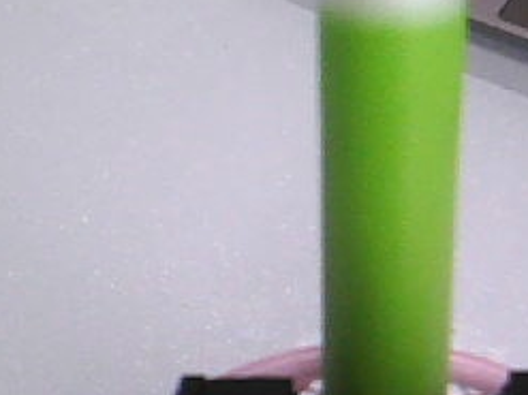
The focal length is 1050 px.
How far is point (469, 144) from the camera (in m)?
0.320
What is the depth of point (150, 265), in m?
0.282
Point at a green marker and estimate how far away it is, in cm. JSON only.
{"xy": [392, 33], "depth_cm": 8.8}
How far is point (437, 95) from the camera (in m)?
0.092
